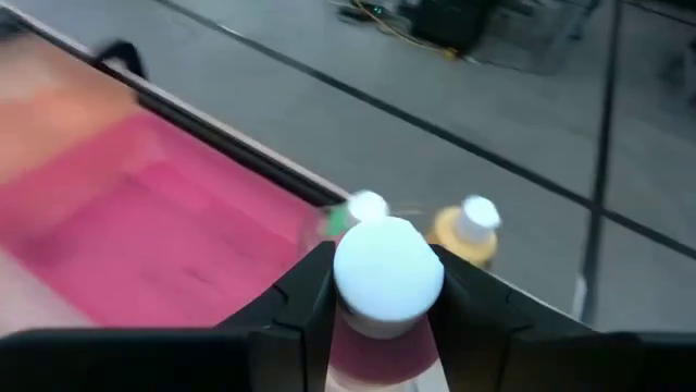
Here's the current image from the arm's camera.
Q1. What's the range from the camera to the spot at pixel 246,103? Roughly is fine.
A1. 190cm

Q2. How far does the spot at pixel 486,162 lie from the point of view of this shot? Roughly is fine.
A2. 193cm

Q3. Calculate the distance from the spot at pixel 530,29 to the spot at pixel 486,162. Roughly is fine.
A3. 174cm

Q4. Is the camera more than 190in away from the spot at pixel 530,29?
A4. no

